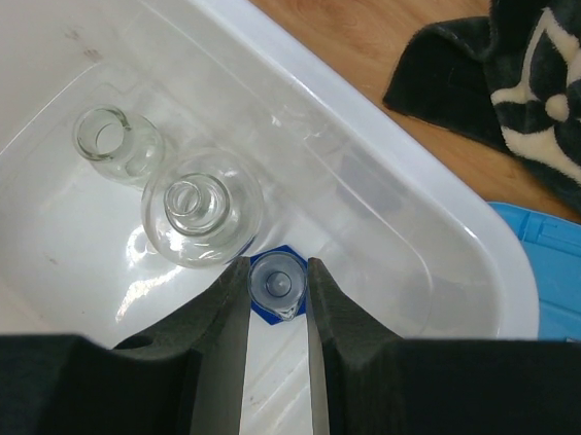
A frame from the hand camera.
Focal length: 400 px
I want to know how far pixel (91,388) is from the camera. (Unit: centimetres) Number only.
3.9
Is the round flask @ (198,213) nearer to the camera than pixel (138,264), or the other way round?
round flask @ (198,213)
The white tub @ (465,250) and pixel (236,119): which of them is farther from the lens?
pixel (236,119)
